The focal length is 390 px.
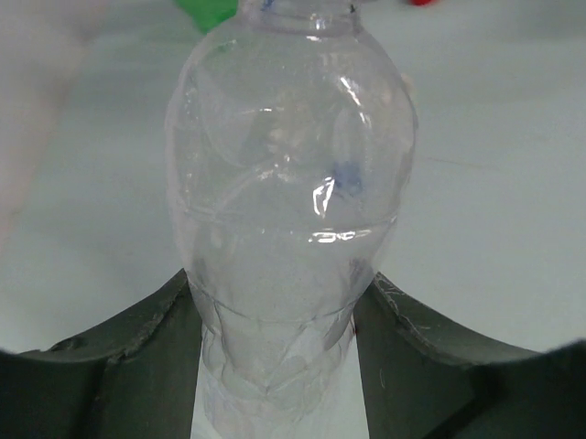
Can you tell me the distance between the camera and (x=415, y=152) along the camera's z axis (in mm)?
344

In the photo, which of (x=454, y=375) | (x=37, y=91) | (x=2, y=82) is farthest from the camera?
(x=37, y=91)

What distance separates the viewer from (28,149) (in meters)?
0.585

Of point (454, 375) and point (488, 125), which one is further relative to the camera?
point (488, 125)

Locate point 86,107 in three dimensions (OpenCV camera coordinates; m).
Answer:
(-0.303, -0.165, 0.572)

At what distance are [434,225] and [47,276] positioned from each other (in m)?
0.473

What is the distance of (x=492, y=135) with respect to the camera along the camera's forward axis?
32.1 cm

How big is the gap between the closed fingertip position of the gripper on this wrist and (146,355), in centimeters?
7.9

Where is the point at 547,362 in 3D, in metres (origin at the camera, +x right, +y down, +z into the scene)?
(0.029, 0.016, 0.044)

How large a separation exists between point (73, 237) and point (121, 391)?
19.87 inches

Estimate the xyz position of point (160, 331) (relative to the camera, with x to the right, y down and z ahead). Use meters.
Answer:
(-0.028, 0.024, 0.084)

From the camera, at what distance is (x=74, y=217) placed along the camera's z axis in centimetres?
51.2

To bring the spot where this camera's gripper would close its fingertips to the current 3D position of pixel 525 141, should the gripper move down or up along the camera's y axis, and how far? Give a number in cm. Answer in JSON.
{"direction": "up", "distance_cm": 8.0}

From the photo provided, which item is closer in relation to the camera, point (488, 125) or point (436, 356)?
point (436, 356)

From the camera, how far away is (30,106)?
0.577 meters

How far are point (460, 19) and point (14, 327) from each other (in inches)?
24.48

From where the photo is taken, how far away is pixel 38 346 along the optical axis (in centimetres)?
46.9

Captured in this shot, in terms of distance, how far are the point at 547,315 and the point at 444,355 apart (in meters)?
0.258

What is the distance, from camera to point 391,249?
1.075 feet

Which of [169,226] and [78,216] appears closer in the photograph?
[169,226]

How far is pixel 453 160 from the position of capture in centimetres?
32.8

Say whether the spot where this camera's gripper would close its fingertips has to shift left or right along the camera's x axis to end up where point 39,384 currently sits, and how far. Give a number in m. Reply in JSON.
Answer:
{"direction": "left", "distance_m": 0.027}

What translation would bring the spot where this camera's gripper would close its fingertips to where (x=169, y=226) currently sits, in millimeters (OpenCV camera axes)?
(-133, -10, 286)

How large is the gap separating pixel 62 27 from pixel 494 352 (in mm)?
732

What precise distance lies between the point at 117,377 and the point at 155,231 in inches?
15.84

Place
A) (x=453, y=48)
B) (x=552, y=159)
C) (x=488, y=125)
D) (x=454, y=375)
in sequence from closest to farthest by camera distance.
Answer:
(x=454, y=375)
(x=552, y=159)
(x=488, y=125)
(x=453, y=48)

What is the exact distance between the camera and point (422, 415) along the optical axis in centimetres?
7.5
